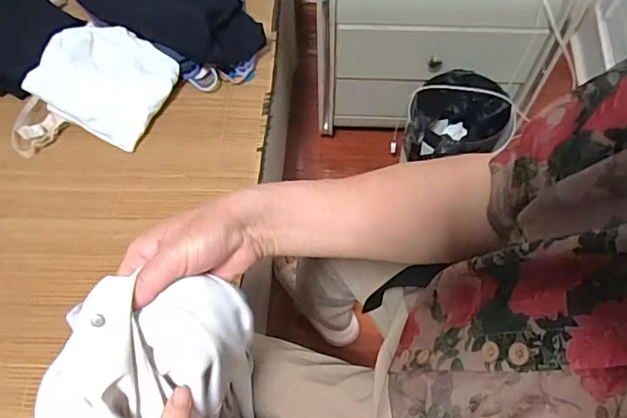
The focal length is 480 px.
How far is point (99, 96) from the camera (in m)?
0.775
